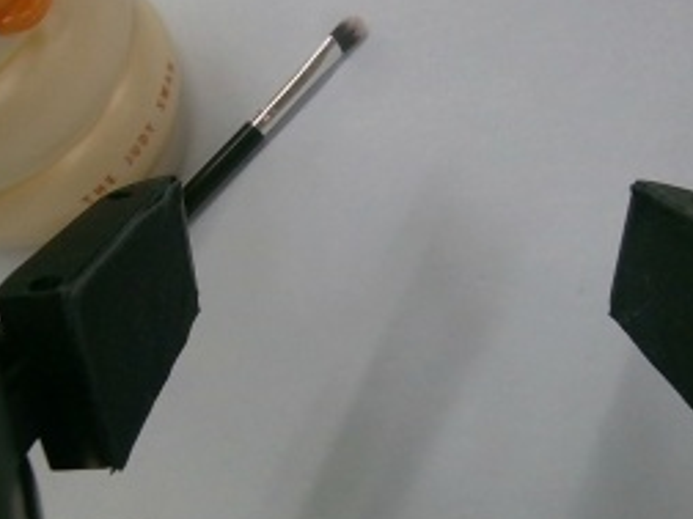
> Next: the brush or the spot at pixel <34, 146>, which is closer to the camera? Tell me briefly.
the spot at pixel <34, 146>
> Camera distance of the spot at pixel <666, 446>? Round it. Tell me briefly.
About 6 inches from the camera.
